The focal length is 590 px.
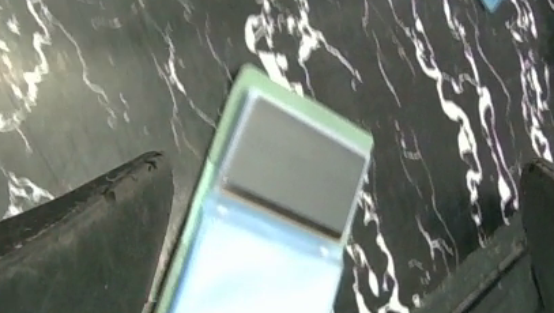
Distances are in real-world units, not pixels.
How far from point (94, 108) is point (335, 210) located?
145 millimetres

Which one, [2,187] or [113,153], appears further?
[113,153]

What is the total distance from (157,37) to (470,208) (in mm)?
271

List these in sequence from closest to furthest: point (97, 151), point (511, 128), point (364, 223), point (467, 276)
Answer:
point (97, 151) → point (364, 223) → point (467, 276) → point (511, 128)

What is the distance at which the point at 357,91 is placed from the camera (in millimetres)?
386

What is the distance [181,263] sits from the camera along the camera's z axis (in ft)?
0.987

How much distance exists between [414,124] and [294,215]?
132mm

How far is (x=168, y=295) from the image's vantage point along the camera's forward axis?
0.295 metres

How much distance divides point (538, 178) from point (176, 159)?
209 millimetres

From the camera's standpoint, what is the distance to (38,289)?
0.309ft

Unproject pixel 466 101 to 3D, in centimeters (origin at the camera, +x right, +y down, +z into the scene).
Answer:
(15.1, -4.4, 45.4)

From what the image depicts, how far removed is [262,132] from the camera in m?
0.323

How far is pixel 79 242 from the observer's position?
0.106 m

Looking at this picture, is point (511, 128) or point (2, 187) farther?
point (511, 128)

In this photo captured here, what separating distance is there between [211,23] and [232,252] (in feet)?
0.404

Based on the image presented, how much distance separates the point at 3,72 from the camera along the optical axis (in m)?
0.265

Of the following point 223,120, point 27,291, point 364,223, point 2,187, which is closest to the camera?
point 27,291

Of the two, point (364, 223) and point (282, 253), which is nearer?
point (282, 253)

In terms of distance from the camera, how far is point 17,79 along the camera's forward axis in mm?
268

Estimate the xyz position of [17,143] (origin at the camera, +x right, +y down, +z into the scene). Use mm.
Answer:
(-110, -6, 266)

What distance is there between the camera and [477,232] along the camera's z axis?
44.7 cm

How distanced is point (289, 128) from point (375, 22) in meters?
0.120

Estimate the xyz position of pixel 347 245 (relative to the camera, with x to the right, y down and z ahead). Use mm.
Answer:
(45, 55, 369)
